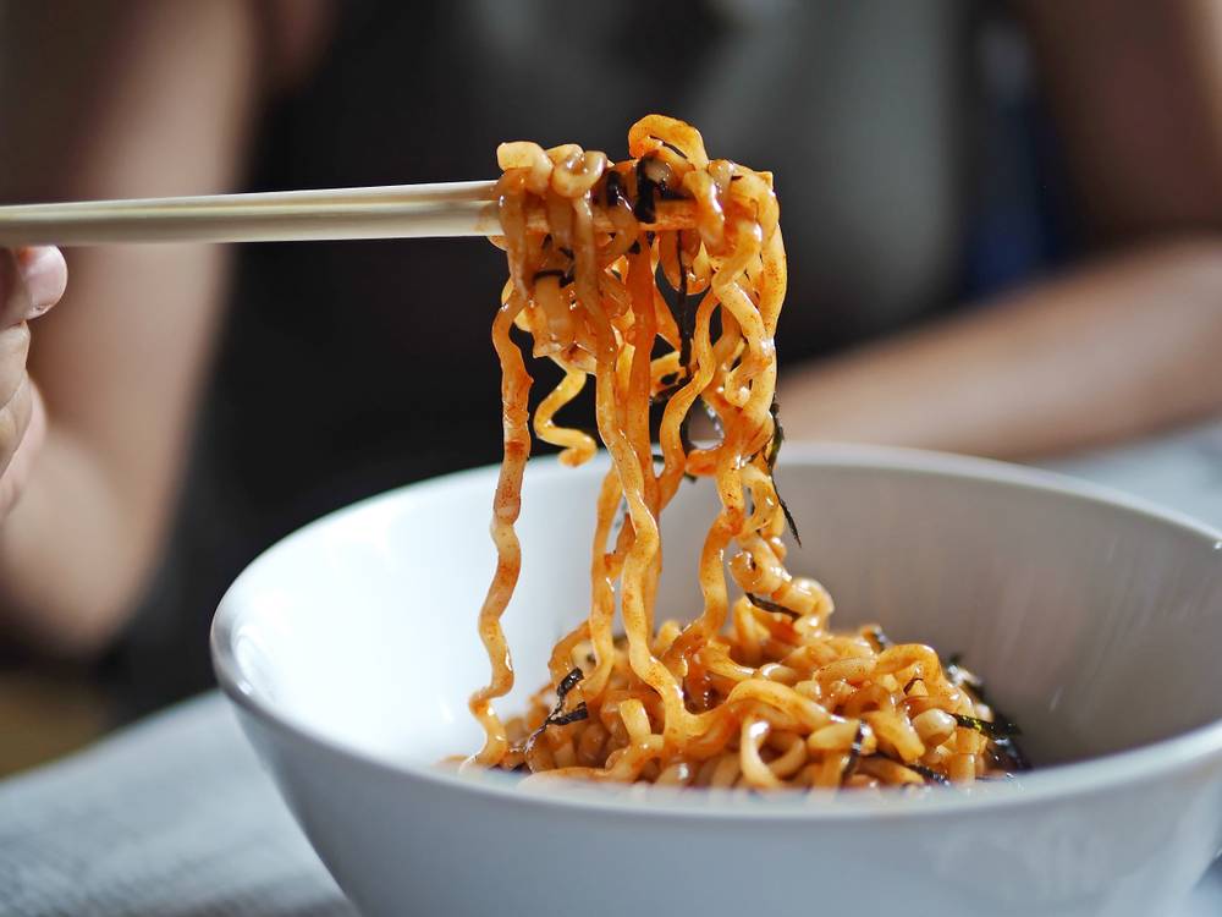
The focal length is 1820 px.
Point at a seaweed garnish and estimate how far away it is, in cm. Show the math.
Position in the image: (772, 464)
Edges: (772, 396), (799, 547)
Size in pixels = √((799 - 772)² + (547 - 396)²) = 153 px
Physical size ≈ 2.5 cm
Depth = focal length · physical size / size in pixels = 1820 · 2.5 / 153 = 29.7 cm
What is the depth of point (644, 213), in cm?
27.4
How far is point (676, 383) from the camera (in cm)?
29.9
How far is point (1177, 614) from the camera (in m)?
0.283
